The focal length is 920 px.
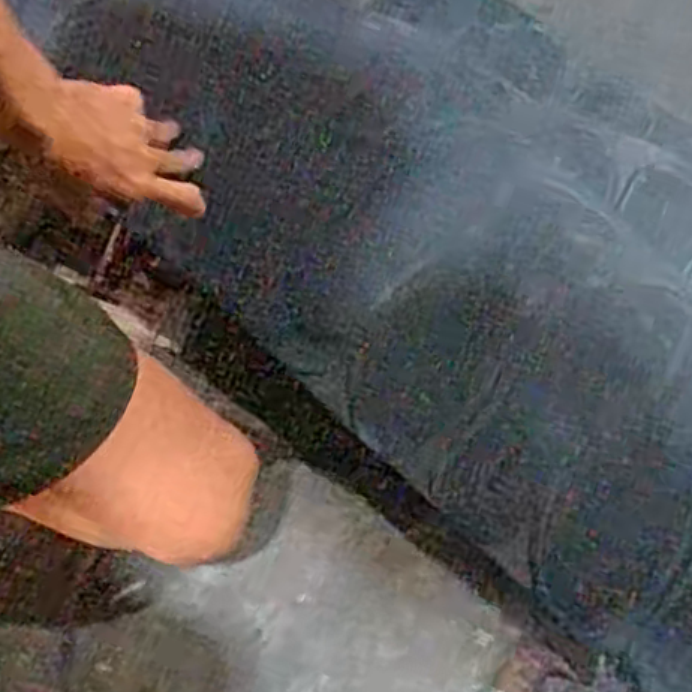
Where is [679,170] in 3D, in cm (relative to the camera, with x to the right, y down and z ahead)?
(27.4, -14.5, 77.0)

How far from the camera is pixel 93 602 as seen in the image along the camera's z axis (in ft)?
2.274

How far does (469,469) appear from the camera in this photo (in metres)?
0.730

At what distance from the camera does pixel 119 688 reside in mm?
676

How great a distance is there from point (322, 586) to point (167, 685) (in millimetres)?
136

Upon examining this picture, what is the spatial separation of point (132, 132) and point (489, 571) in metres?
0.419

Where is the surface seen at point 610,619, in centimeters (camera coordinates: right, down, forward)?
(19.9, 20.7, 70.7)

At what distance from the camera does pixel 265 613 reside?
70.4 cm

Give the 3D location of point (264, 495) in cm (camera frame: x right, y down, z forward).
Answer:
(-6.5, 11.7, 72.5)

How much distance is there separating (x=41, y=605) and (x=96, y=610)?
0.041m

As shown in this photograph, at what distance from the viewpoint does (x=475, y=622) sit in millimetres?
706

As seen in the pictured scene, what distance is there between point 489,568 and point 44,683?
34.1 cm

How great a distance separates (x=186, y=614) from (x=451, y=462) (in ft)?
0.773

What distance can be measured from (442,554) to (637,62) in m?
0.447

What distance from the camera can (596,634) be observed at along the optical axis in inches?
27.77

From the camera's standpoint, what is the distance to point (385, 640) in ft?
2.307

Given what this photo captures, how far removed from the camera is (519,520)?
28.41 inches

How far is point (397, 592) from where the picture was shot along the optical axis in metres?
0.714
